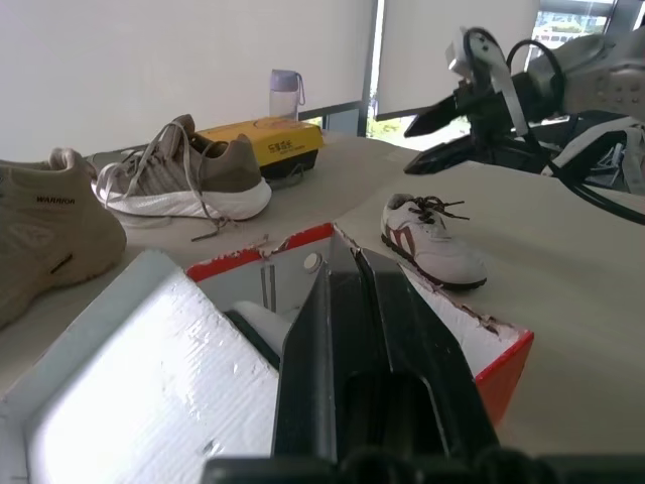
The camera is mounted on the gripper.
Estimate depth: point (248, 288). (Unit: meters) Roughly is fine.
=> 0.29 m
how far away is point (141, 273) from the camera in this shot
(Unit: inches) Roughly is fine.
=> 10 in
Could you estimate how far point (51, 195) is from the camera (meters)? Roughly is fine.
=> 0.32 m
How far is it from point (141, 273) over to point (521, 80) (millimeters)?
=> 360 mm
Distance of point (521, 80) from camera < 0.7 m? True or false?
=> true
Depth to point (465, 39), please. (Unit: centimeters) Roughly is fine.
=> 35 cm
